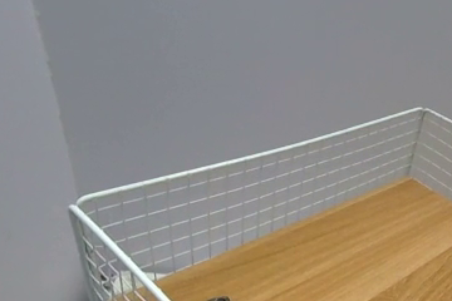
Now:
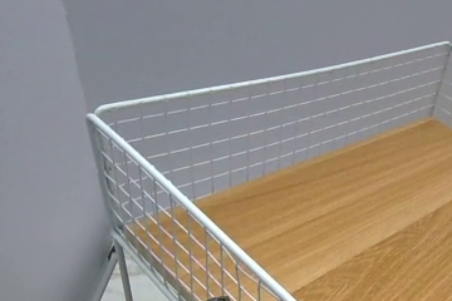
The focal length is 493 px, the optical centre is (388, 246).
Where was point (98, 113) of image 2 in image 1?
[80, 203]
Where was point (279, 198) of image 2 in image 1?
[257, 268]
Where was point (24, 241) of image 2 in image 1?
[11, 296]
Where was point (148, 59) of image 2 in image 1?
[138, 114]
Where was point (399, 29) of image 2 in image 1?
[381, 83]
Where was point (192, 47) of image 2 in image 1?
[181, 102]
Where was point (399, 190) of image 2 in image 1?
[374, 254]
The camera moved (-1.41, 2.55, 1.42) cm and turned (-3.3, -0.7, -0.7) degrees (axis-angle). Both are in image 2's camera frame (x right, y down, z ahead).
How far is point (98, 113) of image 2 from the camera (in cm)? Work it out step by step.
Same point in image 1: (80, 203)
Lens distortion: small
With the camera's turn undone = (80, 203) rotated by (3.3, 0.7, 0.7) degrees = (87, 171)
Parallax in y = 171 − 113 = 58 px
Pixels from centre = 171 − 246 = -75 px
Depth = (focal length × move down − pixels from centre × move ahead) / parallax = (493 × 2.55 − (-75) × 1.42) / 58 = (1257.15 − (-106.5)) / 58 = 1363.65 / 58 = 23.5 cm
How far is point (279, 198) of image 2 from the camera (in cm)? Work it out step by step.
Same point in image 1: (257, 268)
Lens distortion: small
With the camera's turn undone = (257, 268) rotated by (3.3, 0.7, 0.7) degrees = (263, 238)
Parallax in y = 238 − 198 = 40 px
Pixels from centre = 238 − 246 = -8 px
Depth = (focal length × move down − pixels from centre × move ahead) / parallax = (493 × 2.55 − (-8) × 1.42) / 40 = (1257.15 − (-11.36)) / 40 = 1268.51 / 40 = 31.7 cm
